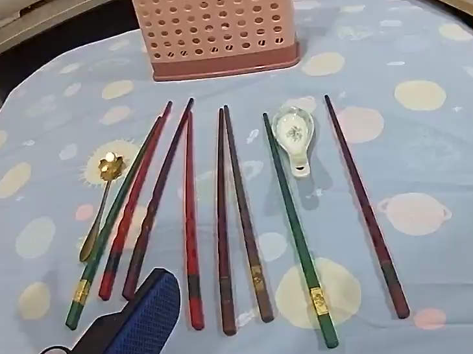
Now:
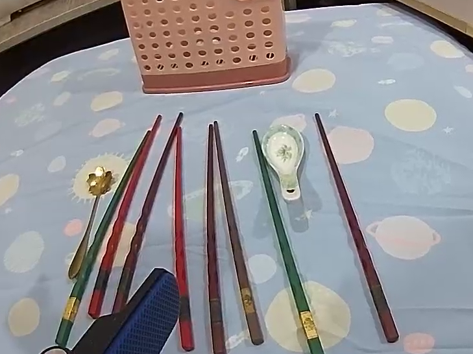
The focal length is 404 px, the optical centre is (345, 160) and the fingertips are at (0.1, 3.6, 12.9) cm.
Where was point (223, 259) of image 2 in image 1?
[233, 238]
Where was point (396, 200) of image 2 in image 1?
[406, 177]
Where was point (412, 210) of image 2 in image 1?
[422, 187]
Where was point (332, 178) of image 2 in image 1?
[342, 157]
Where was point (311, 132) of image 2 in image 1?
[320, 113]
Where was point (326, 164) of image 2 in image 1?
[336, 143]
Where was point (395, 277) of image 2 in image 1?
[406, 253]
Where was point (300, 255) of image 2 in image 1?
[311, 233]
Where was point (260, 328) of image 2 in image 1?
[270, 305]
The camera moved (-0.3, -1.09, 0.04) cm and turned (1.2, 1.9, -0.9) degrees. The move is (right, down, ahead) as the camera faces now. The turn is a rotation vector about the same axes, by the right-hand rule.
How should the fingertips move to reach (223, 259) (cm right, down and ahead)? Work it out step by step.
Match in image 1: (233, 238)
Lens distortion: too large to triangulate
Depth ≈ 27.8 cm
Right of the camera ≈ -8.9 cm
Down from the camera ≈ 7.2 cm
Offset = (right, down, depth) - fingertips = (-8.9, 7.2, 27.8) - (0.1, 3.6, 12.9) = (-9.0, 3.6, 14.9) cm
Between the fingers? no
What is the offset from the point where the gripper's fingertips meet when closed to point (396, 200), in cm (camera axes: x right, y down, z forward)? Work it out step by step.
Match in image 1: (406, 177)
Lens distortion: small
Without the rotation = (406, 177) rotated by (-1.2, -1.9, 0.9) degrees = (392, 186)
Disparity in y = 186 - 200 = -14 px
Pixels from centre = 186 - 160 = 26 px
Depth = (focal length * move down - pixels from centre * move ahead) / disparity = (404 * (-1.09) - 26 * 0.04) / (-14) = (-440.36 - 1.04) / (-14) = -441.4 / (-14) = 31.5 cm
Right of the camera = (x - centre x) * depth / focal length = (396 - 345) * 31.5 / 404 = 4.0 cm
Down from the camera = (y - centre y) * depth / focal length = (200 - 160) * 31.5 / 404 = 3.1 cm
Offset = (right, down, depth) - fingertips = (4.0, 3.1, 31.5) - (0.1, 3.6, 12.9) = (3.9, -0.5, 18.6) cm
Between the fingers? no
